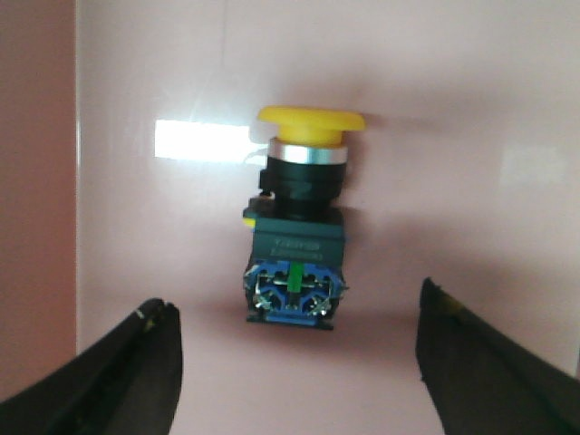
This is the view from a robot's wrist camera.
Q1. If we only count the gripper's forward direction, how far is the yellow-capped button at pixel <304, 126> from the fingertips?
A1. Approx. 48 millimeters

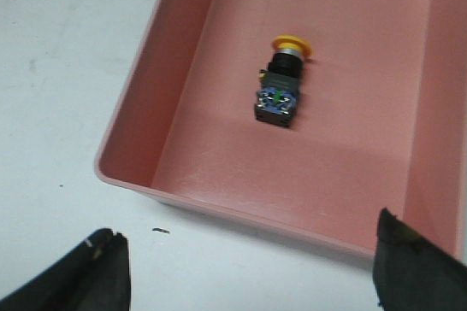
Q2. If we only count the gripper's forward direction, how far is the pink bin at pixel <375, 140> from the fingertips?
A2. Approx. 261 millimeters

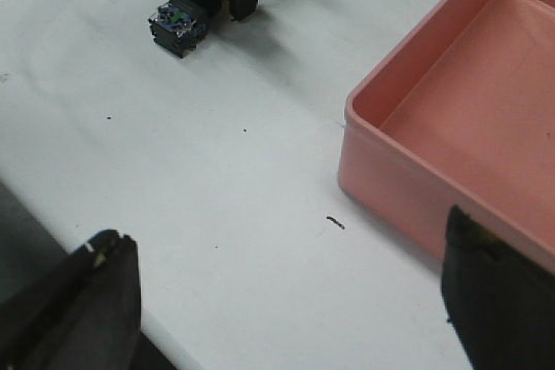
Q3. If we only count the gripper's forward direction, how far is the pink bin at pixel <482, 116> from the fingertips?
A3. Approx. 300 millimeters

